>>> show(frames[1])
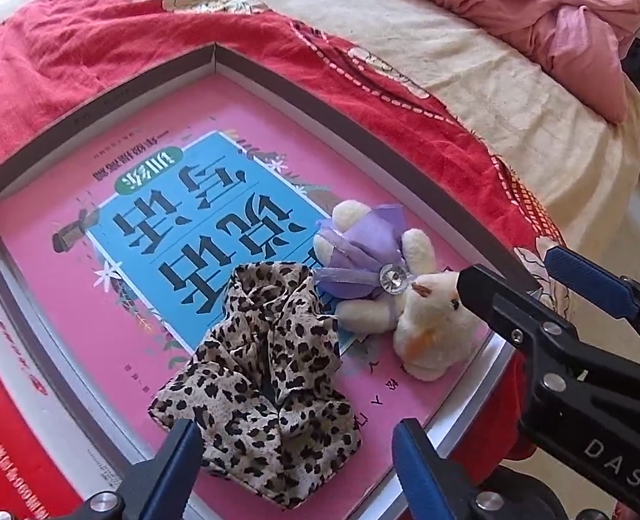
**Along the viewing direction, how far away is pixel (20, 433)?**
Around 8.2 cm.

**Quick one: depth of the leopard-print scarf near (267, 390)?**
Around 15.9 cm.

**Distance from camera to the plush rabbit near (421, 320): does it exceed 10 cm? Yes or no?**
Yes.

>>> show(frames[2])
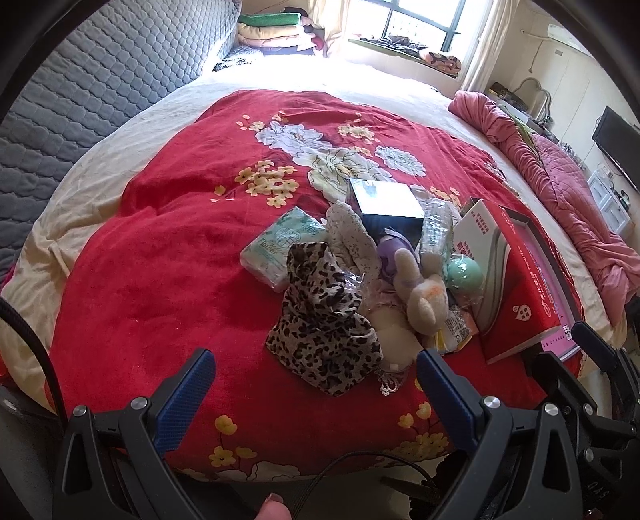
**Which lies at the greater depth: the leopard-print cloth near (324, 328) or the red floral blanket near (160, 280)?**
The red floral blanket.

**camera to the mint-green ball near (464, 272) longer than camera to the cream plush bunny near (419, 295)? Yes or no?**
Yes.

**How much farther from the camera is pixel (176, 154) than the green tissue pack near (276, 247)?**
Around 8.5 cm.

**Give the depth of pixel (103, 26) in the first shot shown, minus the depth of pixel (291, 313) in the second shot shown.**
10.4 cm.

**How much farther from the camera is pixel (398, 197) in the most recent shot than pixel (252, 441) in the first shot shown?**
11.0 cm.

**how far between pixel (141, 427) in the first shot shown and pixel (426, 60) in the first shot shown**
Around 41.3 cm.

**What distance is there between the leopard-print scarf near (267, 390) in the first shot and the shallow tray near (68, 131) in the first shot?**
Around 21.9 cm.

